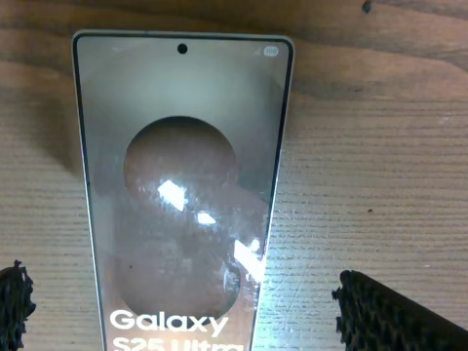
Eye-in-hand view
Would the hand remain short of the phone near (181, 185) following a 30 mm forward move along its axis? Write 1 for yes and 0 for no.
1

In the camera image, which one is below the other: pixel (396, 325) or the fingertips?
pixel (396, 325)

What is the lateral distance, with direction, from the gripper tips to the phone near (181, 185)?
left: 3 mm

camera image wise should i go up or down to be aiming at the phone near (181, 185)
up

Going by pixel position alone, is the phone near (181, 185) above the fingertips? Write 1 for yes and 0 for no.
1

